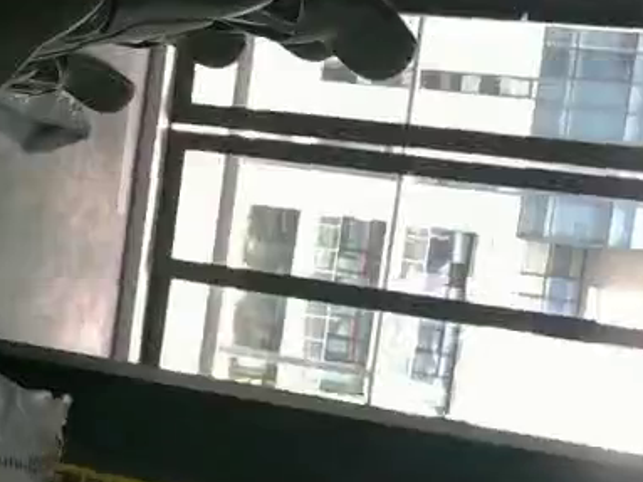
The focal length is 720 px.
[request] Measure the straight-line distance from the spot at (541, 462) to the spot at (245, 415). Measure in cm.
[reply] 13.7 cm
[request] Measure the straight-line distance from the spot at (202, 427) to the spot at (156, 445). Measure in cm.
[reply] 2.7 cm
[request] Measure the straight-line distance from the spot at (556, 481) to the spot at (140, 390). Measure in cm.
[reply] 20.3 cm
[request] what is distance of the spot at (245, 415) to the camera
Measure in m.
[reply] 0.357 m, roughly.
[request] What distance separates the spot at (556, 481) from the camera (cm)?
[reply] Somewhere near 33.5 cm.
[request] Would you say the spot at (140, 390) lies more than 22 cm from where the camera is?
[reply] Yes
